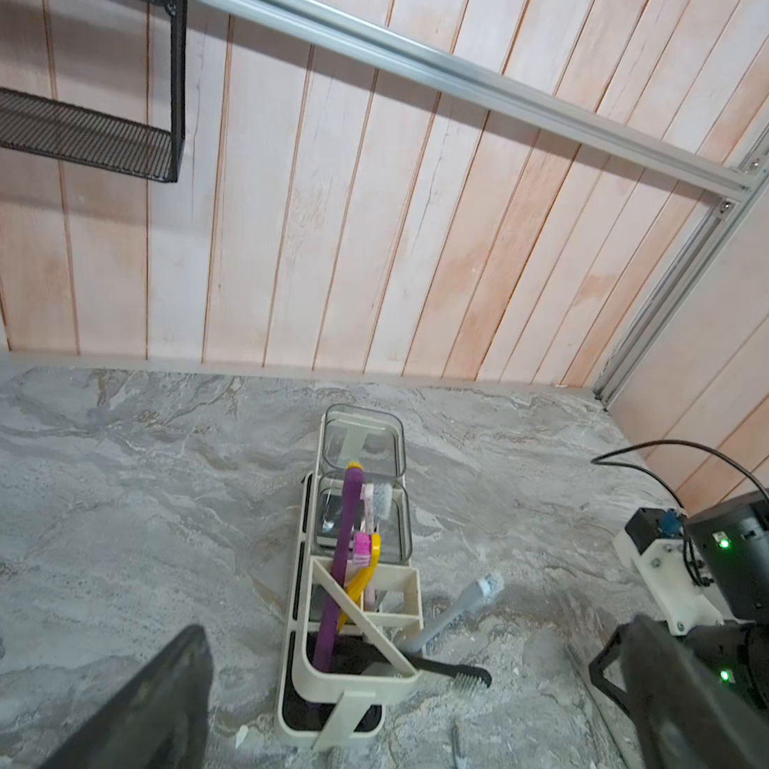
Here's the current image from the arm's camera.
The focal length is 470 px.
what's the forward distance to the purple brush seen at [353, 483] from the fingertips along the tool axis 17.9 centimeters.
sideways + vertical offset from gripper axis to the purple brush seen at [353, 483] 4.2 centimeters left, then 11.0 centimeters down.
